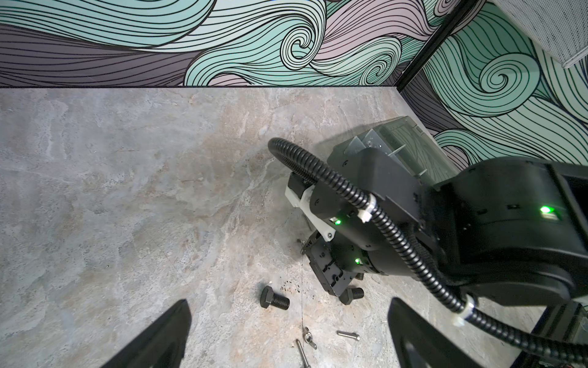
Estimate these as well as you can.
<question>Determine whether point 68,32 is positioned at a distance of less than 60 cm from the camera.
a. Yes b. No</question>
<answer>a</answer>
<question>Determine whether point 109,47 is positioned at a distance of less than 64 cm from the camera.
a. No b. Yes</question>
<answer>b</answer>
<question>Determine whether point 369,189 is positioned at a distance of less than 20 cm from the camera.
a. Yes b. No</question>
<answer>a</answer>
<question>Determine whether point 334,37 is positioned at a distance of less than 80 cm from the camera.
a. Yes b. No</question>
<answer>a</answer>
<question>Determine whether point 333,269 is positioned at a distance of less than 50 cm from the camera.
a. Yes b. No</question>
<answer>a</answer>
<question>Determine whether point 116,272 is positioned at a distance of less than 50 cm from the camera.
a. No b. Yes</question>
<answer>b</answer>
